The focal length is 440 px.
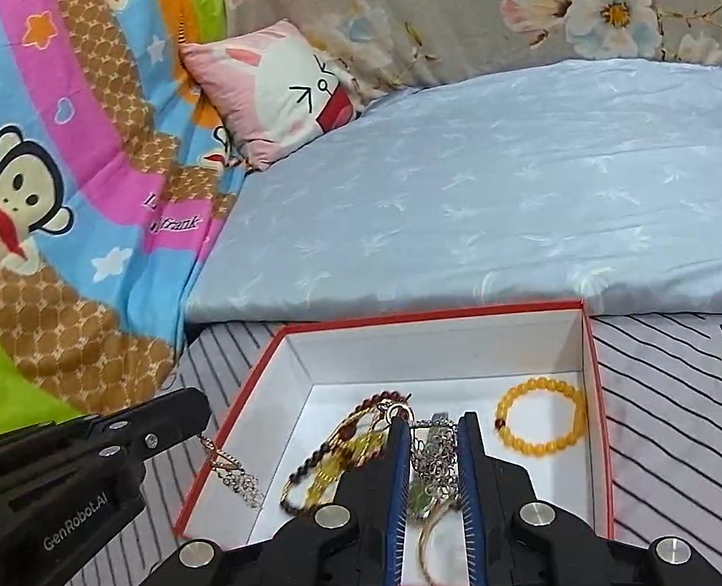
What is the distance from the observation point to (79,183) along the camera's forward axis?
56.0cm

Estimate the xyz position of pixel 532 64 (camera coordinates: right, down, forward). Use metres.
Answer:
(0.381, -0.553, 0.898)

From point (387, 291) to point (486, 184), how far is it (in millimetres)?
219

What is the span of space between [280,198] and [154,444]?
60.1 centimetres

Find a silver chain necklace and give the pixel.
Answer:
(433, 464)

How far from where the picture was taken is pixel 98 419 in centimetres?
14.1

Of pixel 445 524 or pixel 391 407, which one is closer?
pixel 445 524

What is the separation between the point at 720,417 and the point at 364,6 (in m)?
1.079

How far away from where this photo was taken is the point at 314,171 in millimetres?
763

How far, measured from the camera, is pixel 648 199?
37.8cm

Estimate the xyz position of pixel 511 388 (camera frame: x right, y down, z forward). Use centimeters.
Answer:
(10.3, 6.6, 29.0)

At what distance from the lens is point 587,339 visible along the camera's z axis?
0.771ft

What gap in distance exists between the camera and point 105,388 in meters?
0.475

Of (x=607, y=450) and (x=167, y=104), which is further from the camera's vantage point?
(x=167, y=104)

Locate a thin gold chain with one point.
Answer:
(232, 474)

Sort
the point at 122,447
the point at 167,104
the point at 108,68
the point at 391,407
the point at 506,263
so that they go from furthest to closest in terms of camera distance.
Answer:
the point at 167,104
the point at 108,68
the point at 506,263
the point at 391,407
the point at 122,447

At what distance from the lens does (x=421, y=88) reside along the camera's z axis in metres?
1.028

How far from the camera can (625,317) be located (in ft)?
1.003

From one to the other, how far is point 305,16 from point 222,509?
3.681 ft
